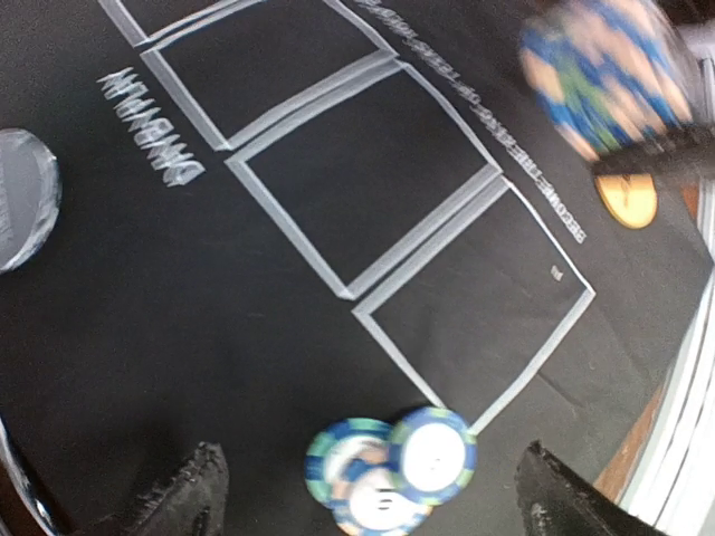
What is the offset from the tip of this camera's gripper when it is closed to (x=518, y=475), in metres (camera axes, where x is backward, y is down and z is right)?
(0.001, 0.004, 0.042)

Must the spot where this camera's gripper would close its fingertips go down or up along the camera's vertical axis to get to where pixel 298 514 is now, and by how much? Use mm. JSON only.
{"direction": "down", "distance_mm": 37}

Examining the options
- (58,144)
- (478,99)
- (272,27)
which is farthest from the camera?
(478,99)

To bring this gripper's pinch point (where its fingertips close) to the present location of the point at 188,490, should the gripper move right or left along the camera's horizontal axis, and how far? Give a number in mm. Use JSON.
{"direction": "left", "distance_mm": 43}

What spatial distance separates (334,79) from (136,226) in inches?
4.12

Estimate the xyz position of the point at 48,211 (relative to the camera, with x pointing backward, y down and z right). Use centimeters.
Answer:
(-11.1, -2.6, -12.7)

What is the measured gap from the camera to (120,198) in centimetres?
12.3

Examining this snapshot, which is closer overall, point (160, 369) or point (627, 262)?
point (160, 369)

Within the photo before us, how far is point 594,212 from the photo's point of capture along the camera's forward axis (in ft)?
0.580

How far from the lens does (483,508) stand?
13.8 centimetres

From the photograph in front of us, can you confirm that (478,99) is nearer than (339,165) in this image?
No

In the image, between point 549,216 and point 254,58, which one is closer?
point 254,58

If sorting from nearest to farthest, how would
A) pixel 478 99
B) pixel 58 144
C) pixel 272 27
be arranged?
pixel 58 144 < pixel 272 27 < pixel 478 99

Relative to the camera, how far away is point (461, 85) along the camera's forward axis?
0.553 feet

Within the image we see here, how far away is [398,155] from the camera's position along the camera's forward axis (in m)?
0.154

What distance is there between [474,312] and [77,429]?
6.56 inches

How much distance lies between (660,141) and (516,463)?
0.458 ft

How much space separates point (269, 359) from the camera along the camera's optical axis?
0.129m

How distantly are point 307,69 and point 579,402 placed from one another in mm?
201

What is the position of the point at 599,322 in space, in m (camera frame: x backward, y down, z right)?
(-0.166, 0.022, 0.117)

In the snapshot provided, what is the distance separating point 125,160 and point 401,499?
0.173 metres

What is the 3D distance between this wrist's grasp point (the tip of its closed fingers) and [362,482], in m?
0.041

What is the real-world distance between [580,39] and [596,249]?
135 mm

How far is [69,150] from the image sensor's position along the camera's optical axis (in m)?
0.118

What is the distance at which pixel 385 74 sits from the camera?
159 mm

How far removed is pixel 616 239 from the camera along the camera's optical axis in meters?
0.177

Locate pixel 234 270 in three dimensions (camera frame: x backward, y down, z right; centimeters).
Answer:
(-13.1, -0.3, -4.9)
